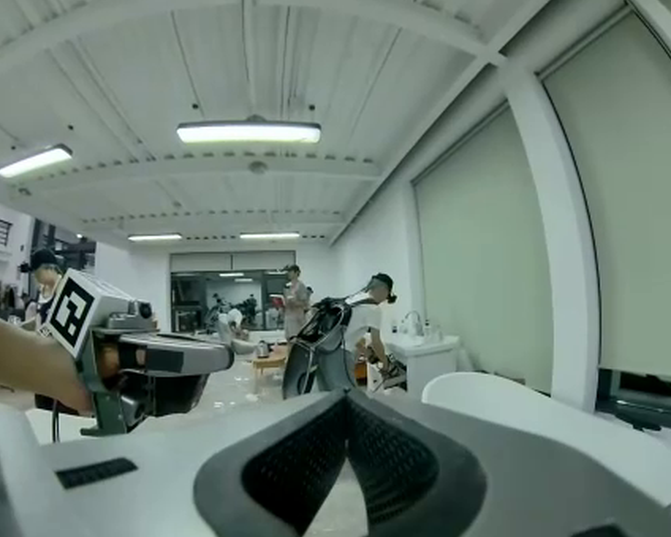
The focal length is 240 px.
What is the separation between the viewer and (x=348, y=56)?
54.30 inches

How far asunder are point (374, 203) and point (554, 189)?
2.684 meters

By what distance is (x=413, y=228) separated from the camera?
2634 mm

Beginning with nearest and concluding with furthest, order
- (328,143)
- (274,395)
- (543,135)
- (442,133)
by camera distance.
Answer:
(543,135) → (442,133) → (328,143) → (274,395)

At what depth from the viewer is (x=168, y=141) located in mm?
2093

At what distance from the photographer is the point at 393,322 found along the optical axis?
2.953 metres

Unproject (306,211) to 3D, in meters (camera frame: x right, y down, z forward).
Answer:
(-0.573, -1.105, 4.557)

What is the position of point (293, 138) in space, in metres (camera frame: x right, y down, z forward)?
(-0.360, -1.088, 1.857)

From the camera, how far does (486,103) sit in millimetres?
1386

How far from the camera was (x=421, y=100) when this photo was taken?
1783mm

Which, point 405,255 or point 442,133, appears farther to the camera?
point 405,255

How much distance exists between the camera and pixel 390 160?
258.2cm

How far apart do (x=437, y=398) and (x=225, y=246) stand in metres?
5.026

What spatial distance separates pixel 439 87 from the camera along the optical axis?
155.9 centimetres

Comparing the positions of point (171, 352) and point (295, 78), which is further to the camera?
point (295, 78)

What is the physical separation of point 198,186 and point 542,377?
14.170ft

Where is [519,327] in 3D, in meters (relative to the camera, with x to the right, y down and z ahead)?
(1.280, 0.409, 1.371)

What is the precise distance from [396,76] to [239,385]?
160.90 inches

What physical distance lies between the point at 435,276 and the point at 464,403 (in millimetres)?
1398

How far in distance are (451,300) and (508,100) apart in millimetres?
1708

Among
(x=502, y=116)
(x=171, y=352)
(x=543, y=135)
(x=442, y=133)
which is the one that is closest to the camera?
(x=171, y=352)

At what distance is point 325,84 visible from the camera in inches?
64.87
